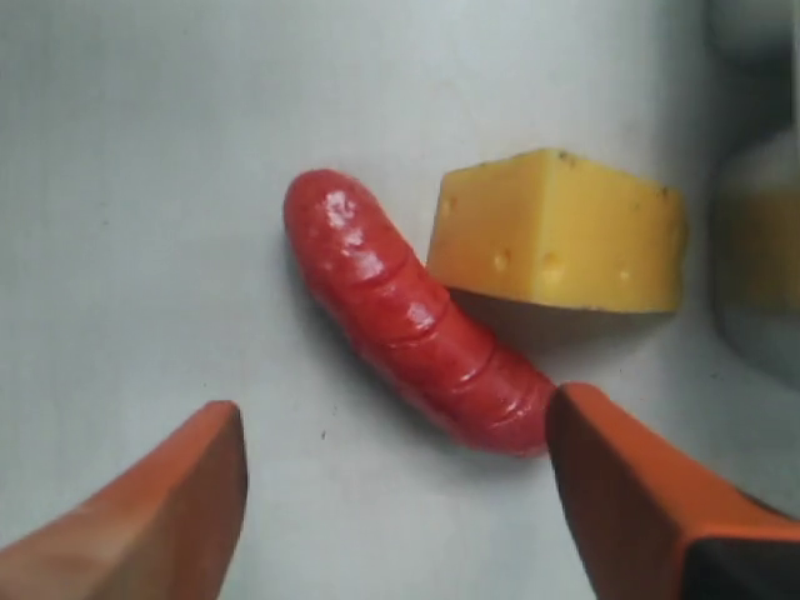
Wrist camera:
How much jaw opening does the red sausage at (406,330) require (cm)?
2.7 cm

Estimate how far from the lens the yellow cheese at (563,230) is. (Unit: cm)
13.9 cm

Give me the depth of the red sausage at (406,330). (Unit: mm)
149 mm

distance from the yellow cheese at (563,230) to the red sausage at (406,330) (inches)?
1.7 in

